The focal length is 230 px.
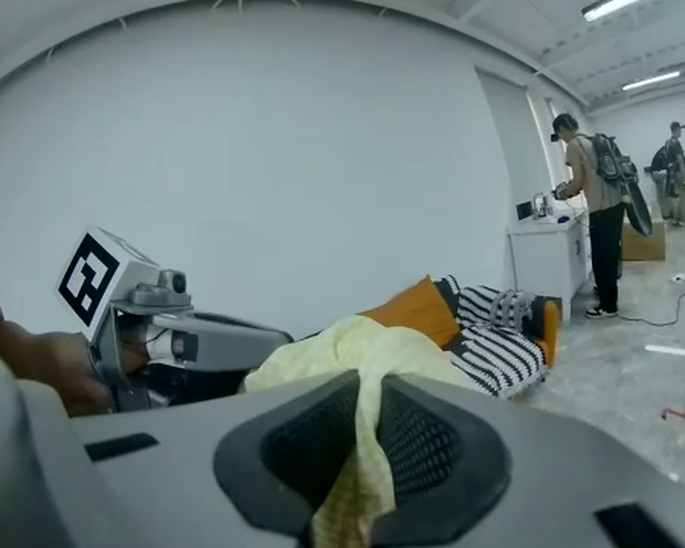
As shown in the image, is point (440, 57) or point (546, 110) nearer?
point (440, 57)

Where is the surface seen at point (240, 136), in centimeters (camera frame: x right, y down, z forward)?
(-52.3, -66.8, 101.0)

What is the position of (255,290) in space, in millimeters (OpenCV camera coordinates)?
(-415, 82, 1089)

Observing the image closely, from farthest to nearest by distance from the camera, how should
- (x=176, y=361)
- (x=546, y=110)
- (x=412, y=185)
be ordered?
1. (x=546, y=110)
2. (x=412, y=185)
3. (x=176, y=361)

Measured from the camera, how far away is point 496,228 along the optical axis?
5.270 ft

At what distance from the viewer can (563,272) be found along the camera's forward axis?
1.29 metres

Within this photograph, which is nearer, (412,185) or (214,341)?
(214,341)

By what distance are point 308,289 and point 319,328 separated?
0.21 metres

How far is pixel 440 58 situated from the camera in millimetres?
1375

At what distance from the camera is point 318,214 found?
116.2 centimetres

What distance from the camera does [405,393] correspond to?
0.08m

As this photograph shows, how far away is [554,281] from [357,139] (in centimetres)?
180.3

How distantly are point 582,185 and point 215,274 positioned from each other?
252.0 centimetres

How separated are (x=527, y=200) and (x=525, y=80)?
6.141 feet

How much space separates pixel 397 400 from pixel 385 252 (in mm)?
1237

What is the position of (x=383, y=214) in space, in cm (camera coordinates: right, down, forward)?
(23.2, -34.1, 127.8)

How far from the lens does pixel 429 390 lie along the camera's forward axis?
0.274 feet

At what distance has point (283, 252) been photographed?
1.12 meters

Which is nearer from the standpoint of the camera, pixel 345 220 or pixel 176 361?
pixel 176 361

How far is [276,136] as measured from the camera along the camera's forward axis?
106.7 cm

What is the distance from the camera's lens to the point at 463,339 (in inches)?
44.06

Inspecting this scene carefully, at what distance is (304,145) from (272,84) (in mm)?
416

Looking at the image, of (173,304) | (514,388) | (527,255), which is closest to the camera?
(173,304)
